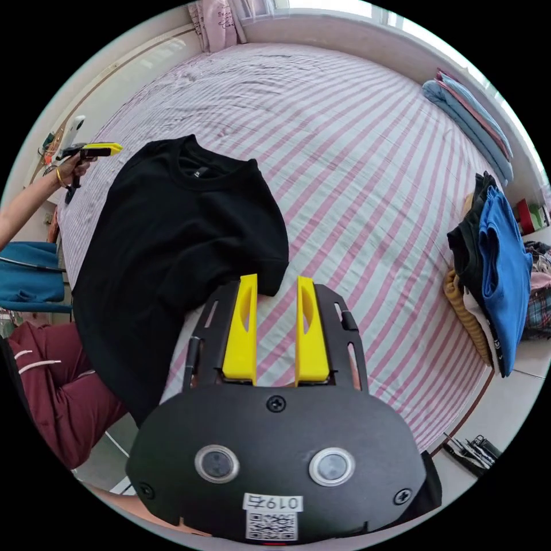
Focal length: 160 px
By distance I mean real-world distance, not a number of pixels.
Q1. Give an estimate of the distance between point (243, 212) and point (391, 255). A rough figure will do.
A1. 10 inches

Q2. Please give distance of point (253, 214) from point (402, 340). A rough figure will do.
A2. 13 inches

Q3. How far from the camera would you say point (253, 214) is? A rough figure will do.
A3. 10 inches

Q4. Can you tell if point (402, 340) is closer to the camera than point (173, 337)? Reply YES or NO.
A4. YES

